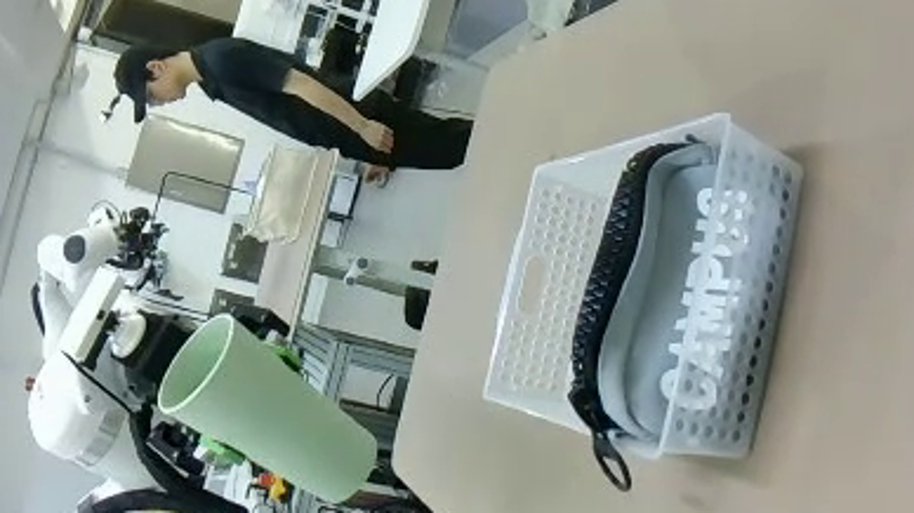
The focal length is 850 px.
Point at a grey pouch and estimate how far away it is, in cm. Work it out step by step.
Pixel: (637, 276)
Opposite edges: (601, 467), (667, 145)
Size in pixels = √((667 − 601)² + (467 − 145)²) = 329 px
True size ≈ 21.1 cm
Distance from the camera = focal length × true size ÷ size in pixels = 850 × 21.1 ÷ 329 = 54.5 cm
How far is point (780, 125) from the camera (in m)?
0.56
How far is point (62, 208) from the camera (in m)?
4.89
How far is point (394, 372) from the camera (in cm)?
268.3
